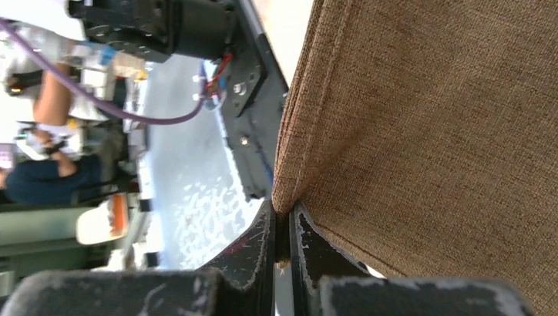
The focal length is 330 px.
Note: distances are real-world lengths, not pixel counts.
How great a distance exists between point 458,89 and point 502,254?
76 mm

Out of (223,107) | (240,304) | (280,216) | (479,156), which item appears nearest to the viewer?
(240,304)

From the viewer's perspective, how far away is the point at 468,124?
0.477 ft

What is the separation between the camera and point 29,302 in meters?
0.03

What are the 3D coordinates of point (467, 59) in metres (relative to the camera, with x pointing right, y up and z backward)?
(0.083, 0.043, -0.142)

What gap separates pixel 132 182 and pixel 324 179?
3.01 metres

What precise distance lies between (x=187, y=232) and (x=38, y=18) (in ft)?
1.07

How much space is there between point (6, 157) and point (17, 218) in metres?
1.36

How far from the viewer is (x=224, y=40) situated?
0.36m

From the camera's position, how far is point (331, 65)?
0.417 ft

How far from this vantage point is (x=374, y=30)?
13.3cm

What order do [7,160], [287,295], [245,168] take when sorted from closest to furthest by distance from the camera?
[287,295]
[245,168]
[7,160]

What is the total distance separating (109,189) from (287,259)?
3.08m

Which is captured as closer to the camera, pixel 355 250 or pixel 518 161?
pixel 518 161

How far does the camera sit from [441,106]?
0.15m

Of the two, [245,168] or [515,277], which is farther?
[245,168]

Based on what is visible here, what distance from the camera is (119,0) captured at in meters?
0.29

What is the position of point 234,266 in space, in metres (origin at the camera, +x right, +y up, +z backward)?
(-0.010, -0.025, -0.078)

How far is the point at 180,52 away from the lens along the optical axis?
1.171ft

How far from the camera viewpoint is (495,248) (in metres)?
0.14

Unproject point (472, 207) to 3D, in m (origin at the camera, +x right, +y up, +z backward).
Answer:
(0.088, -0.023, -0.147)

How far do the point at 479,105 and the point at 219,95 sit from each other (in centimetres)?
32.3

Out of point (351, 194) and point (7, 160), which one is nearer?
point (351, 194)
